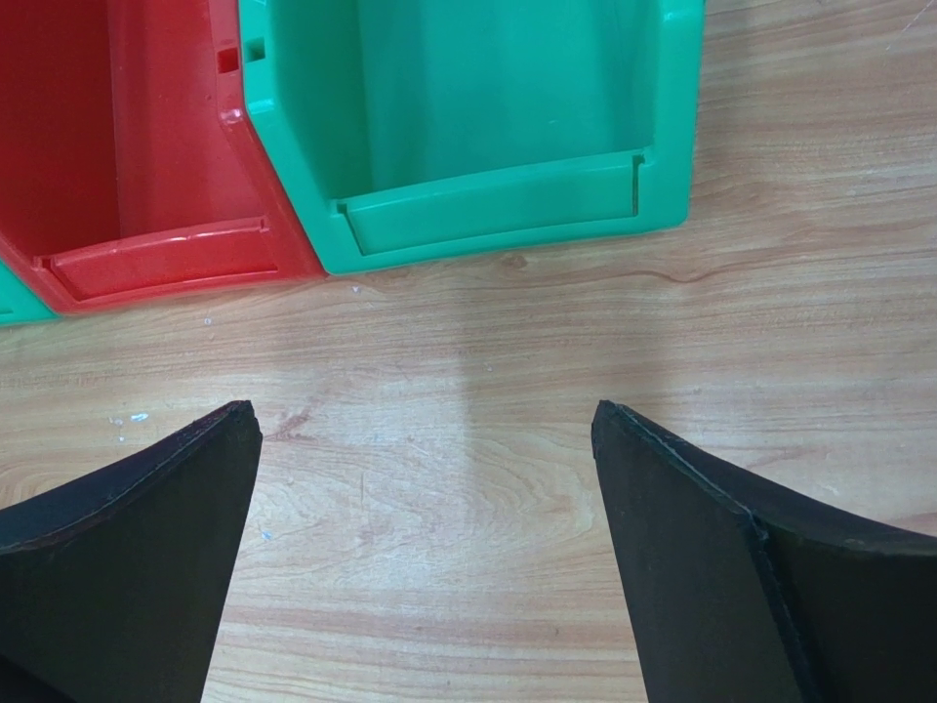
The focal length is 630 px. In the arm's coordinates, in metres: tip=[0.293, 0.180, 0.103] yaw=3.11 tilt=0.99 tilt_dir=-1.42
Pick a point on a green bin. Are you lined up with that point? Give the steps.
Green bin: pixel (475, 123)
Going straight down, the gripper lands at: (492, 414)
Offset right in the picture: about -0.004 m
Offset up in the picture: about 0.111 m
Picture right, in the arm's axes = (cos(yaw), sin(yaw)) = (cos(3.11), sin(3.11)) = (-1.000, 0.032)
Picture up, in the arm's axes = (-sin(yaw), cos(yaw)) = (-0.032, -1.000)
Move = offset right * picture right + offset up * picture up = -0.004 * (-1.000, 0.032) + 0.111 * (-0.032, -1.000) = (0.000, -0.111) m
Target = tip + move = (0.293, 0.180) + (0.000, -0.111) = (0.293, 0.069) m
Distance to move = sqrt(0.000^2 + (-0.111)^2) = 0.111 m
Lined up (within 0.02 m)? 0.111 >= 0.02, so no
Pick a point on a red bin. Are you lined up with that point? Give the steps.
Red bin: pixel (102, 172)
Going straight down, the gripper lands at: (492, 414)
Offset right in the picture: about -0.168 m
Offset up in the picture: about 0.106 m
Picture right, in the arm's axes = (cos(yaw), sin(yaw)) = (cos(3.11), sin(3.11)) = (-1.000, 0.032)
Picture up, in the arm's axes = (-sin(yaw), cos(yaw)) = (-0.032, -1.000)
Move = offset right * picture right + offset up * picture up = -0.168 * (-1.000, 0.032) + 0.106 * (-0.032, -1.000) = (0.165, -0.111) m
Target = tip + move = (0.293, 0.180) + (0.165, -0.111) = (0.458, 0.069) m
Distance to move = sqrt(0.165^2 + (-0.111)^2) = 0.199 m
Lined up (within 0.02 m)? 0.199 >= 0.02, so no
